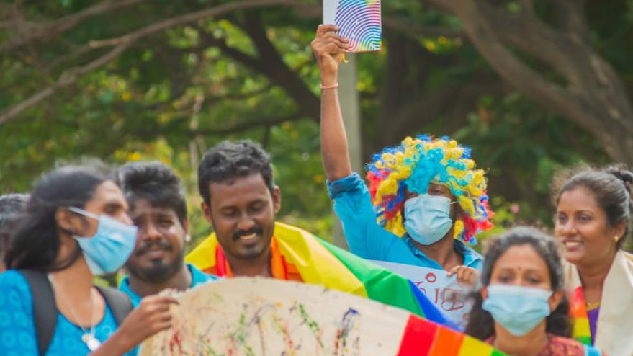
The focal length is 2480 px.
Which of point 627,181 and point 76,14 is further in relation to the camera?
point 76,14

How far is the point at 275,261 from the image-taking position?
9361 millimetres

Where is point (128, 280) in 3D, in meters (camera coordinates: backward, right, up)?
(-8.42, -0.64, -0.35)

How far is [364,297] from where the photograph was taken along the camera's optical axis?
8215 mm

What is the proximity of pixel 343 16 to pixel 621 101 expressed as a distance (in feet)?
44.7

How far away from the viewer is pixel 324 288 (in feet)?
26.3

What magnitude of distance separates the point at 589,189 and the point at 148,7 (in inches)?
701

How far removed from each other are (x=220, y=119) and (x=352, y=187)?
23.0 m

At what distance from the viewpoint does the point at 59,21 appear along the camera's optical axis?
25.0m

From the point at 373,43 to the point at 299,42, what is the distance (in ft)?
79.8

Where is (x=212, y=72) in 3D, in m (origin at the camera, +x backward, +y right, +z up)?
(-36.05, -1.52, 1.53)

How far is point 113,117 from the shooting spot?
2848 cm

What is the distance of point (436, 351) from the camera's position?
7.82 meters

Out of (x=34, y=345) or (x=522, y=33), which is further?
(x=522, y=33)

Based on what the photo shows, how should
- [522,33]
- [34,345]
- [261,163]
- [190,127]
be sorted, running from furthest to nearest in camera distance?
[190,127], [522,33], [261,163], [34,345]

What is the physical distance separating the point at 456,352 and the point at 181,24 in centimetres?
1828

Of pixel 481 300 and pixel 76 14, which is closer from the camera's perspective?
pixel 481 300

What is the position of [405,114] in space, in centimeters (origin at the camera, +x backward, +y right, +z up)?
(-2921, 104, 75)

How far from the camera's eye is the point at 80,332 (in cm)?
742

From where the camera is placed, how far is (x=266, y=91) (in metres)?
32.4

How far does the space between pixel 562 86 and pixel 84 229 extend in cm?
1918

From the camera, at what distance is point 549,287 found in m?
7.73

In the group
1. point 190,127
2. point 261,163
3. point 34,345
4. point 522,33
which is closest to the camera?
point 34,345
